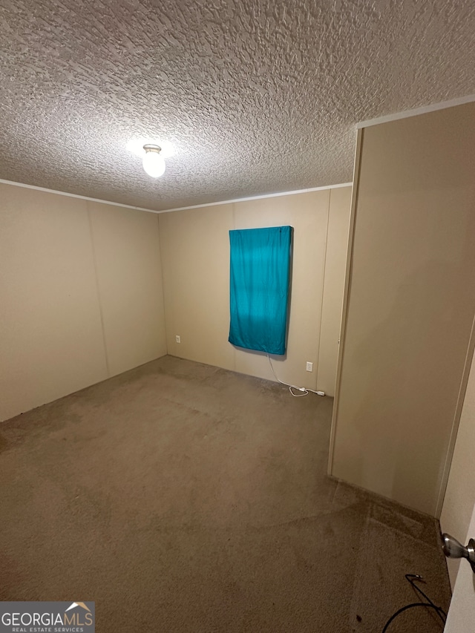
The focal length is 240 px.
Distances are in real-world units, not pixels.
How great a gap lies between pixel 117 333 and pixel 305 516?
306cm

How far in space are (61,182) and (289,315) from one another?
281cm

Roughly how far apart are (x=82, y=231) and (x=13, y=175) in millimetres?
786

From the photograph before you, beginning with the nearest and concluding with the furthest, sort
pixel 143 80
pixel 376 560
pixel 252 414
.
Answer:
pixel 143 80
pixel 376 560
pixel 252 414

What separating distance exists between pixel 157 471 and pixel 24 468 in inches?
41.1

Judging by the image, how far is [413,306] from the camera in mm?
1348

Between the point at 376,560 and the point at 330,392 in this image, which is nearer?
the point at 376,560

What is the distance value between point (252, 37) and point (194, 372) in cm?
335

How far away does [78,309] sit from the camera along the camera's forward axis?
295 cm

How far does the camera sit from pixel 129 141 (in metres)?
1.55

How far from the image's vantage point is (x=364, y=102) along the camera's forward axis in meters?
1.19

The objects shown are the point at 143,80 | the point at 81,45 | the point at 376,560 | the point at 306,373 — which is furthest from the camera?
the point at 306,373

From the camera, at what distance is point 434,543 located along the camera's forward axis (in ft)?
4.46

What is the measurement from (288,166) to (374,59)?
1141mm

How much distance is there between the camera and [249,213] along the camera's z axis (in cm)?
304

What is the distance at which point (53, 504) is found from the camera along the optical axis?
5.22ft

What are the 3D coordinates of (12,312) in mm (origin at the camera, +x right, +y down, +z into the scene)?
(-2277, -38, 2408)

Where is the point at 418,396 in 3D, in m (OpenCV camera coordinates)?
(1.08, 0.48, 1.41)

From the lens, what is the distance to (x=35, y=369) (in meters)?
2.62

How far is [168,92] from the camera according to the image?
1.10m

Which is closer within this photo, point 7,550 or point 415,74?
point 415,74

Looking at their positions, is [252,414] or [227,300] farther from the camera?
[227,300]

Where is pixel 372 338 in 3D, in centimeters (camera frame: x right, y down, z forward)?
(84, 14, 148)
